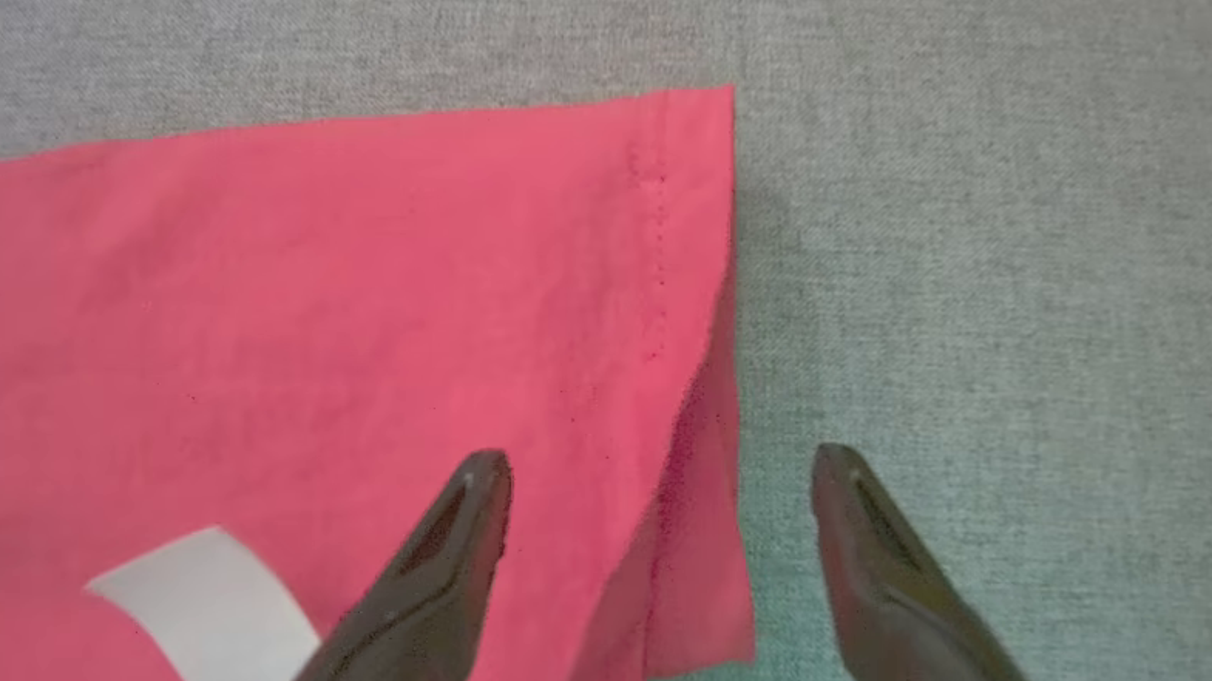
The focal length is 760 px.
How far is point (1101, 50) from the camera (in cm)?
15.9
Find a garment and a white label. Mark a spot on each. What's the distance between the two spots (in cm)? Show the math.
Garment: at (198, 334), depth ≈ 14.2 cm
White label: at (206, 610), depth ≈ 12.2 cm
Difference across the image ≈ 4.9 cm
Depth difference = 14.2 - 12.2 = 2.0 cm
Total distance = sqrt(difference across the image^2 + depth difference^2) = sqrt(4.9^2 + 2.0^2) = 5.3 cm
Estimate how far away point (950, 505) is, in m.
0.141
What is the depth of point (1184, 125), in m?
0.155
